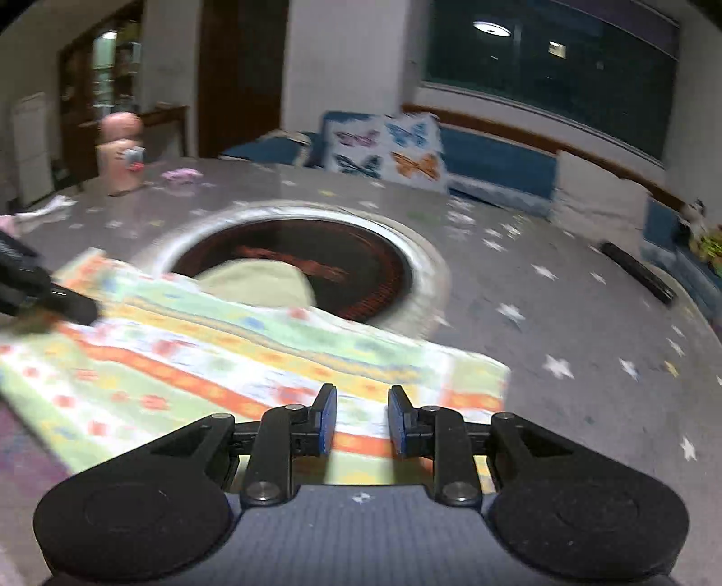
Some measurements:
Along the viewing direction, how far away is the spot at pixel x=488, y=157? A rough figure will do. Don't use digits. One hundred fifty-six centimetres.
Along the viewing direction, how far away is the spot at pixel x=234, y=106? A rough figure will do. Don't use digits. Two hundred seventeen centimetres.
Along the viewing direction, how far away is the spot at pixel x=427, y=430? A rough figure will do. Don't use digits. Nine centimetres.
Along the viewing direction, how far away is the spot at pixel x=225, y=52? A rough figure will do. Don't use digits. One hundred ninety-three centimetres.
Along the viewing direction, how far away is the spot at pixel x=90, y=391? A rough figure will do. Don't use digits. Thirteen centimetres.
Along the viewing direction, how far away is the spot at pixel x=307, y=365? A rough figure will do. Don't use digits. Eighteen centimetres.
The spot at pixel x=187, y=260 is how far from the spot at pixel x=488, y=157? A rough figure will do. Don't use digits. One hundred seventy-one centimetres.
